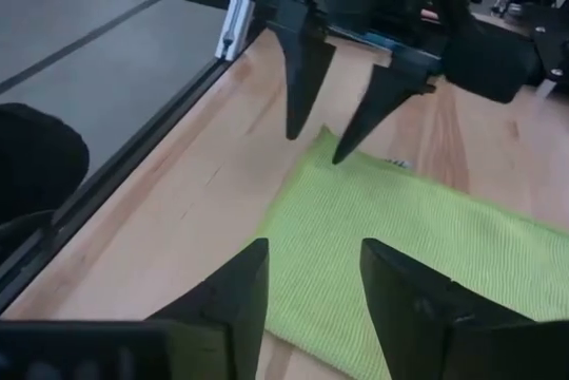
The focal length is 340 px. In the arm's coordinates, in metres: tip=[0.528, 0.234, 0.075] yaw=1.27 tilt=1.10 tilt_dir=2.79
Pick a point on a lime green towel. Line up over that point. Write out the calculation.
Lime green towel: at (542, 270)
Spot straight below the gripper: (285, 341)
Offset right in the image: about 0.164 m
Offset up in the image: about 0.050 m
Image right, in the arm's axes = (cos(yaw), sin(yaw)) = (cos(1.27), sin(1.27)) = (0.296, 0.955)
Image up, in the arm's axes = (-sin(yaw), cos(yaw)) = (-0.955, 0.296)
Move = offset right * image right + offset up * image up = 0.164 * (0.296, 0.955) + 0.050 * (-0.955, 0.296) = (0.001, 0.171) m
New position = tip + move = (0.528, 0.234) + (0.001, 0.171) = (0.529, 0.405) m
Distance to move = sqrt(0.001^2 + 0.171^2) = 0.171 m
Lined up before moving (within 0.02 m)? 0.171 >= 0.02, so no
